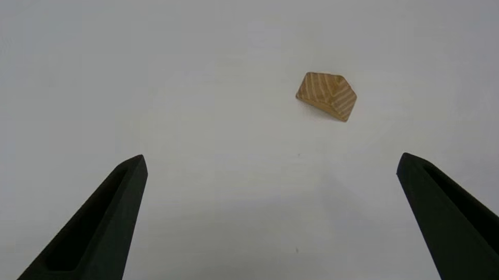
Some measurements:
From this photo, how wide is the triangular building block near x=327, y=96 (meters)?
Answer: 0.031 meters
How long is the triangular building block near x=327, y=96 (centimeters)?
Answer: 4.8 centimeters
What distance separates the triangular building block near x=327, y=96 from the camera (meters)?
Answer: 0.266 meters
